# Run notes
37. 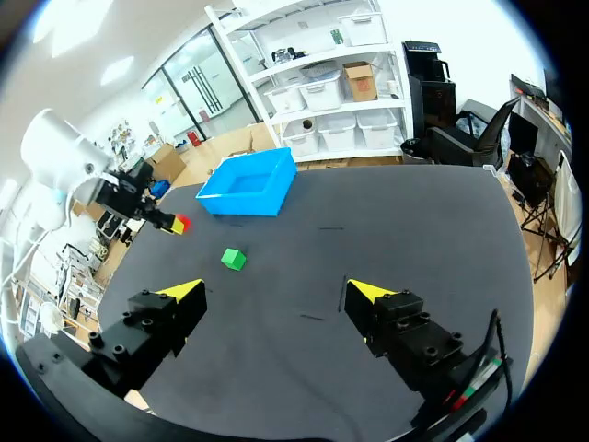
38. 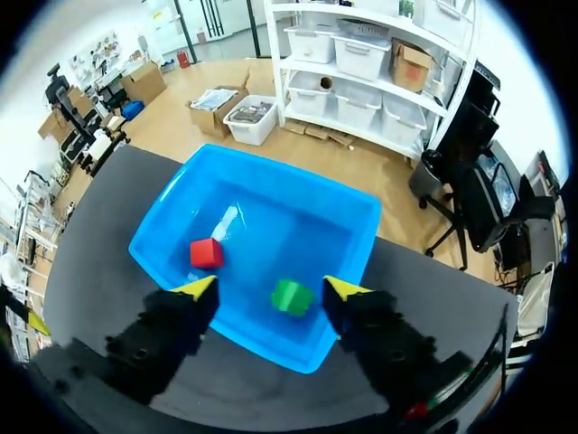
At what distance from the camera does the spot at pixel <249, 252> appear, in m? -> 0.225 m.
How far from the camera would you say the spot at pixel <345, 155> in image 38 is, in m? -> 1.221 m.
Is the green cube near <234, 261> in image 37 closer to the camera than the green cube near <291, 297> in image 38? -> No.
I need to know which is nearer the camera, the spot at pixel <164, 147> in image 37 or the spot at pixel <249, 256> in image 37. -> The spot at pixel <249, 256> in image 37.
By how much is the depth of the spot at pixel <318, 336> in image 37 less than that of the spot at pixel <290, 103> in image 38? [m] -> 1.034 m.
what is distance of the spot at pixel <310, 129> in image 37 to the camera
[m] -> 1.438 m.
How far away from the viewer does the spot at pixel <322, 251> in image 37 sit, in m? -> 0.316 m.
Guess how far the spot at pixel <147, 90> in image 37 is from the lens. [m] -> 2.981 m.
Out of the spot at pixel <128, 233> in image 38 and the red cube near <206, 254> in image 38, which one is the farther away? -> The spot at pixel <128, 233> in image 38.
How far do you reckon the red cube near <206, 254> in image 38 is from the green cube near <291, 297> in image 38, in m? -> 0.102 m.
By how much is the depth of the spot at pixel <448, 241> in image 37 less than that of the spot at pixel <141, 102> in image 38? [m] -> 1.685 m.
